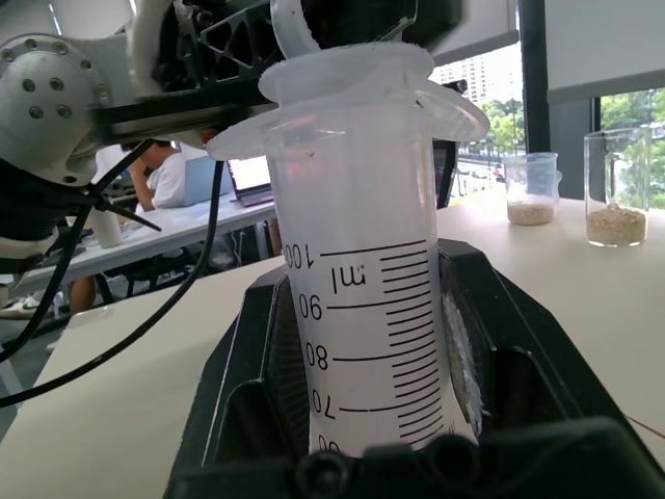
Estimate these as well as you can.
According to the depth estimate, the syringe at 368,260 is 2.9 in from the camera.
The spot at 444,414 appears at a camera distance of 3.3 in.
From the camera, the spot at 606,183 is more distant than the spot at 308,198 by 14.4 in.
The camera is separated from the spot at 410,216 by 3.0 in.
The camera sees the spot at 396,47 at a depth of 2.8 in.
